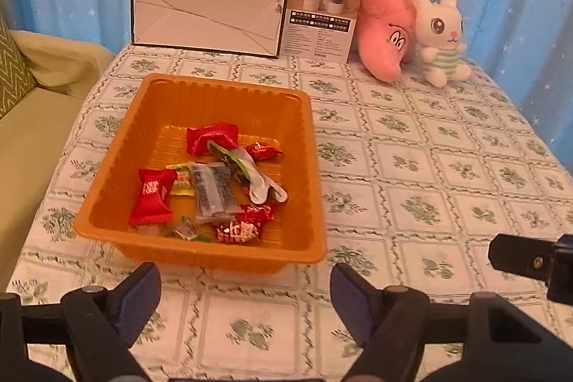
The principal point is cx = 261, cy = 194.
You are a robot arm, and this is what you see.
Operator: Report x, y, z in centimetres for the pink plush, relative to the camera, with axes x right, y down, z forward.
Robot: 26.9, -30.0, 69.3
